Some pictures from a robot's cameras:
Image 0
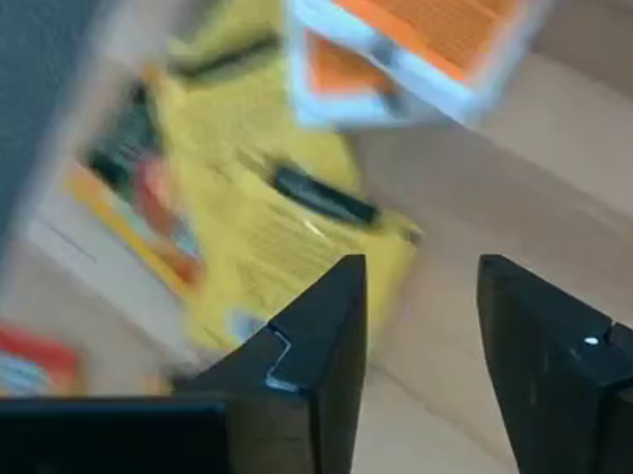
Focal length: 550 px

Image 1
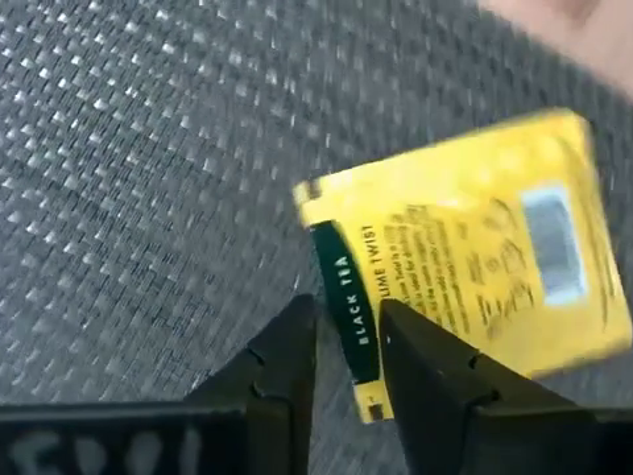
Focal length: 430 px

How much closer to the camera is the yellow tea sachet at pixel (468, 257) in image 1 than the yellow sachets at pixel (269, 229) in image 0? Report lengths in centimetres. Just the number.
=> 8.2
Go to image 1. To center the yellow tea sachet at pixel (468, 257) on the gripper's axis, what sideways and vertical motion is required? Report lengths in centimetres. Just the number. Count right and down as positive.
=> 2.8, -1.6
